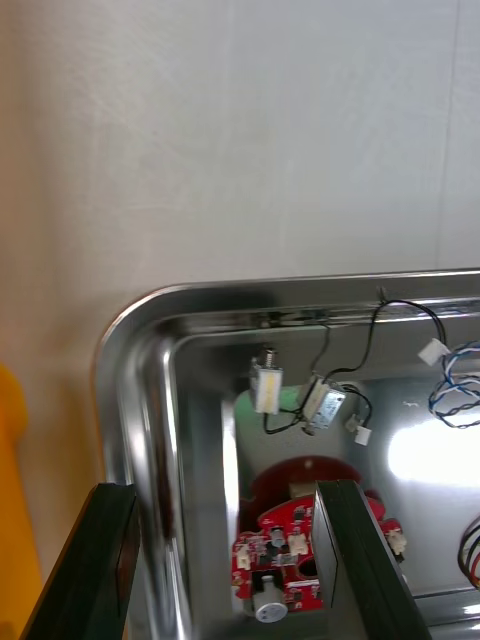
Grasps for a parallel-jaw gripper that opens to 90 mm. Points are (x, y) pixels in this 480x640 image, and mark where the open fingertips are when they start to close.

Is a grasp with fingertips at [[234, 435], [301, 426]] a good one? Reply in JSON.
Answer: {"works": false, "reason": "misses"}

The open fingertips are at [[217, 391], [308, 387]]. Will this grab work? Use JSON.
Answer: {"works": true}

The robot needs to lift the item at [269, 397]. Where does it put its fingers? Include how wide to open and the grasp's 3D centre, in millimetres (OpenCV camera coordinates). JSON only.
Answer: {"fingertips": [[228, 382], [298, 383]], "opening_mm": 34, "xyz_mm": [16, 35, 188]}

